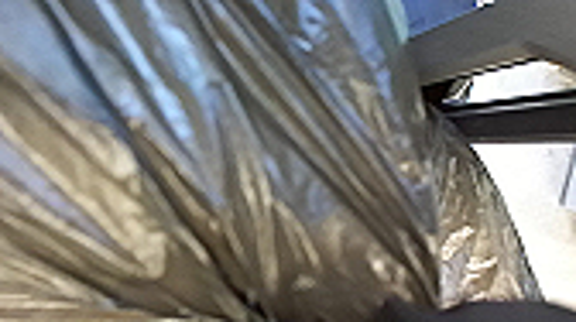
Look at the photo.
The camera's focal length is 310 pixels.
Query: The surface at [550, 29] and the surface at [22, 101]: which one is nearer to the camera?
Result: the surface at [22, 101]
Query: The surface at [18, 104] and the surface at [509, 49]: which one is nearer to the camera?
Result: the surface at [18, 104]
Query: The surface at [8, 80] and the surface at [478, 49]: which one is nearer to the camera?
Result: the surface at [8, 80]
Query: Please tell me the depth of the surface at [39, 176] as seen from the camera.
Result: 10 centimeters
